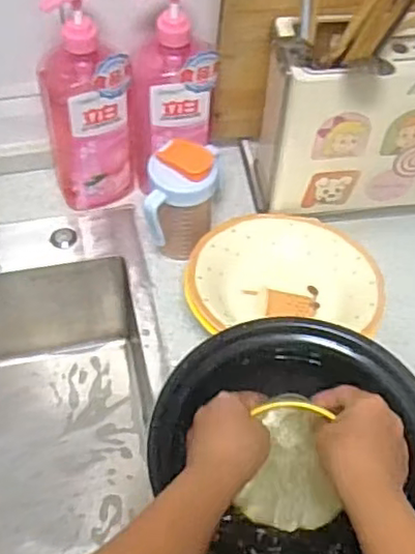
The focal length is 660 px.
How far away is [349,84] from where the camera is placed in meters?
0.64

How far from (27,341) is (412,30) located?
2.122 ft

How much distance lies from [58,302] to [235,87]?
0.39 metres

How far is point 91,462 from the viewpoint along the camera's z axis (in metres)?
0.84

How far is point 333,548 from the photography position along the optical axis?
0.50 m

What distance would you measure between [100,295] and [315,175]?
357 millimetres

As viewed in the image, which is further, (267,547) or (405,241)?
(405,241)

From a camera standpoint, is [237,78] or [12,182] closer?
[237,78]

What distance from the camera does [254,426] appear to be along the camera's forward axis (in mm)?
512

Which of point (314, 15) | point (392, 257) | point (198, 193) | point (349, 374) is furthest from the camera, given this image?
point (392, 257)

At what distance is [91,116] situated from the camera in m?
0.73

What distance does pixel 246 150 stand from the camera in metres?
0.88

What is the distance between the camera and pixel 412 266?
841 mm

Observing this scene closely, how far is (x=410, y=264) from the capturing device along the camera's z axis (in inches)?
33.23

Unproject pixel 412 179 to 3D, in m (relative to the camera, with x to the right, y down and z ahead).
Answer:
(0.239, -0.112, 0.774)

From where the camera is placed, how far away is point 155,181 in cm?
70.7

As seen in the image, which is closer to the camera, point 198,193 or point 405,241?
point 198,193

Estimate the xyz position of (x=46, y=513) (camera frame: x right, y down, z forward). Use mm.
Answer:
(-201, 294, 803)

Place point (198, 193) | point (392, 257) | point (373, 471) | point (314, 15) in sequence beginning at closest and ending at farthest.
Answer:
point (373, 471), point (314, 15), point (198, 193), point (392, 257)

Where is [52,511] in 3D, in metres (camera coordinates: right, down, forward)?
(-0.194, 0.292, 0.804)

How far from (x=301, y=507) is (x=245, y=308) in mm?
230

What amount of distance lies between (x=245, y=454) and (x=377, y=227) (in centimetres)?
50.4

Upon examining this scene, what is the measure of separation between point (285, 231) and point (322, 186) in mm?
65
